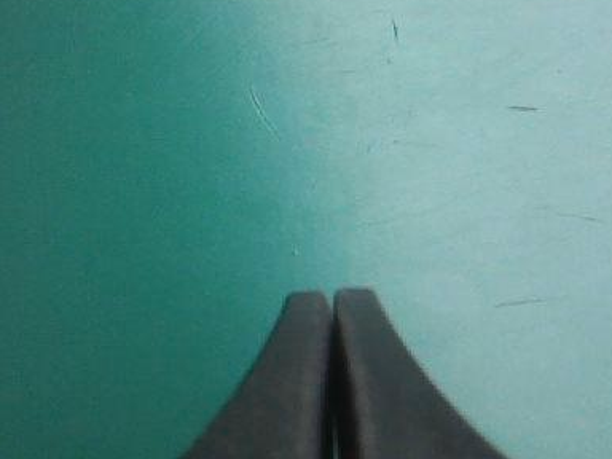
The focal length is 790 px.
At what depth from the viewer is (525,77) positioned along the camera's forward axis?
26.2 centimetres

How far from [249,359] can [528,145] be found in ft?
0.371

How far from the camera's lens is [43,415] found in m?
0.252

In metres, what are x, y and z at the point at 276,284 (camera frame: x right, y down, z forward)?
(-0.009, 0.017, 0.255)

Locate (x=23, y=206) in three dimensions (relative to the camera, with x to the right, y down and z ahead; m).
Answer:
(-0.095, -0.008, 0.268)

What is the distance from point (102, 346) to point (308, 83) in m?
0.109

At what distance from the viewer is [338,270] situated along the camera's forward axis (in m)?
0.254

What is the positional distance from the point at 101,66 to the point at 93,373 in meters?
0.105

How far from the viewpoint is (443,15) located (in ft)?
0.885

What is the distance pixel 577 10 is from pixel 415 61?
0.194 feet

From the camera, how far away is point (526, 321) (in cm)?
24.7

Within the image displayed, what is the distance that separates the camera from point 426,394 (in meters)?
0.089

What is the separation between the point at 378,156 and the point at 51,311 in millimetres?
116

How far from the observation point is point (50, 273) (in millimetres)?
262

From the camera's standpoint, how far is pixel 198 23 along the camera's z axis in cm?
27.8

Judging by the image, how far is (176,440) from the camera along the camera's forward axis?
9.73 inches

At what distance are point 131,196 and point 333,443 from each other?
0.174 m

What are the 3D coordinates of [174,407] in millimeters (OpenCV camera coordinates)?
(-40, 53, 249)
